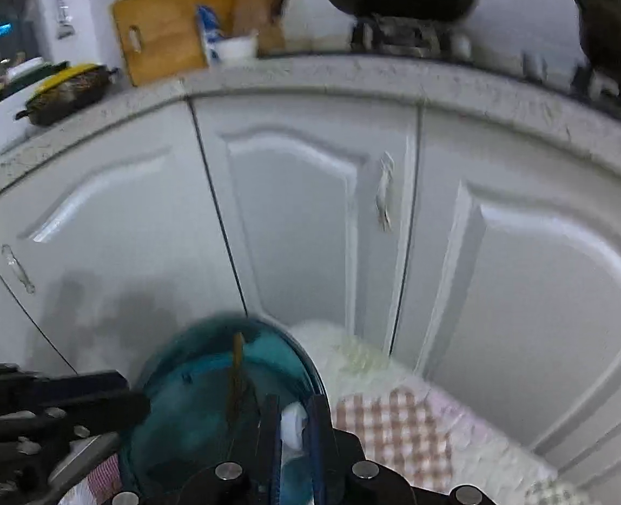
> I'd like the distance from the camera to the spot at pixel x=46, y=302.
approx. 46.6 cm
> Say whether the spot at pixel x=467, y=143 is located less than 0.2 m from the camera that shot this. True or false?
false
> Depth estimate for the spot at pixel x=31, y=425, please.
approx. 7.4 cm
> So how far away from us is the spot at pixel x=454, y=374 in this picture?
approx. 52.2 cm
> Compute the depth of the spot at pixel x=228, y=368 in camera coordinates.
approx. 18.9 cm
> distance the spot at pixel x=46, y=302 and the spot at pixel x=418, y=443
approx. 62.6 cm
